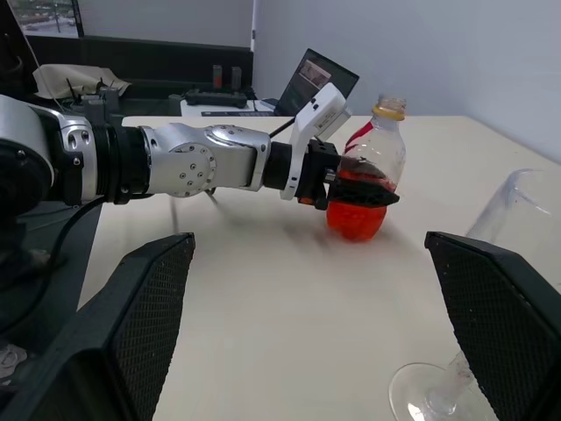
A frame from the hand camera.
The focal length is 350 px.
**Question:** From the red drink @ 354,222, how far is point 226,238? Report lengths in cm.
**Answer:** 14 cm

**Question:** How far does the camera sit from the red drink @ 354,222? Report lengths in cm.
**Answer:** 37 cm

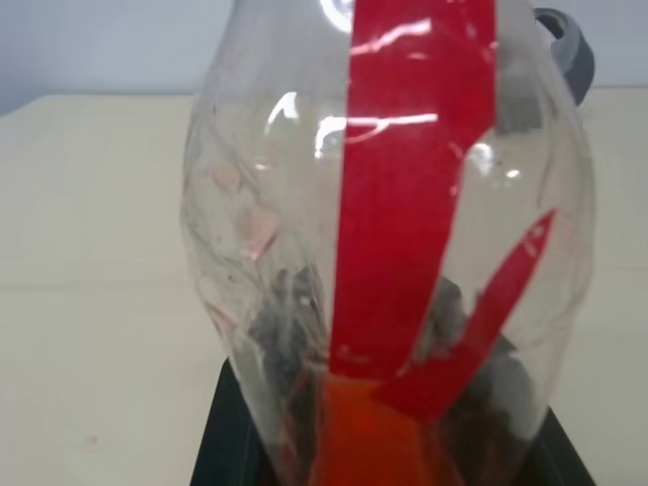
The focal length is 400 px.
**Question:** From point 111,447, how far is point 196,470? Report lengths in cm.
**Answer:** 11 cm

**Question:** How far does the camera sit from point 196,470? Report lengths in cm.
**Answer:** 6 cm

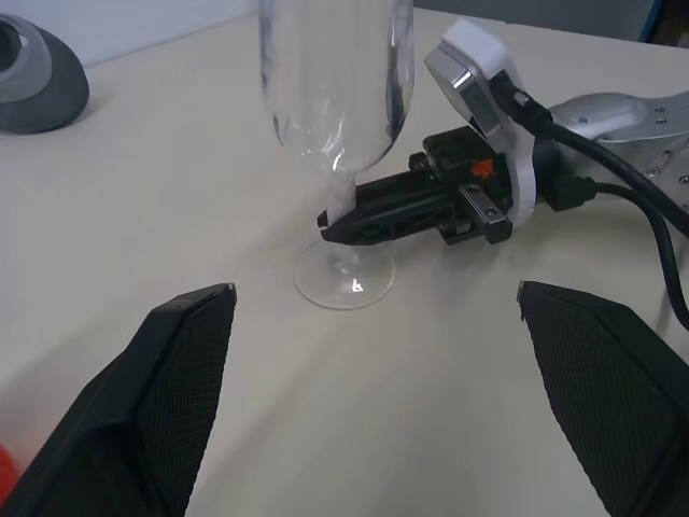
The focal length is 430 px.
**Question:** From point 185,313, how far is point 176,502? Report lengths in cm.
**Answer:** 3 cm

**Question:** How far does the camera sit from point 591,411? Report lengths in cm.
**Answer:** 7 cm

